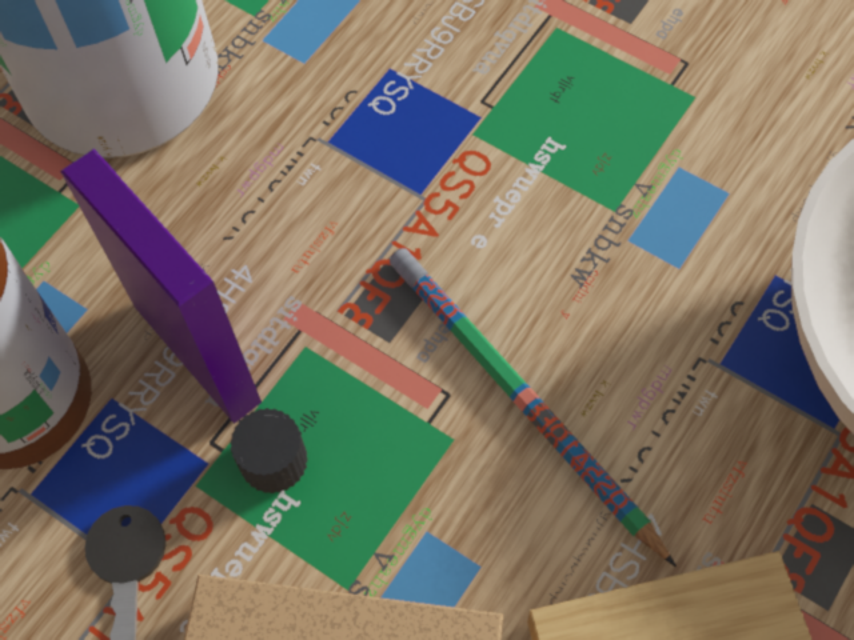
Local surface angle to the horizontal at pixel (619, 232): 0 degrees
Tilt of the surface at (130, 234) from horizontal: 1 degree
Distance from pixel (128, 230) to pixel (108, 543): 10.7 centimetres
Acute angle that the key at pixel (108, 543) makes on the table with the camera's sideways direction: 77 degrees
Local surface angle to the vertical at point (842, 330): 51 degrees
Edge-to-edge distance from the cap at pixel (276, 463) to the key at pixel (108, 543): 2.9 centimetres
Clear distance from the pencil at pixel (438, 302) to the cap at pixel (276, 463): 6.1 centimetres
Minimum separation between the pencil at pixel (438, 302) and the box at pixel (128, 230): 6.4 centimetres
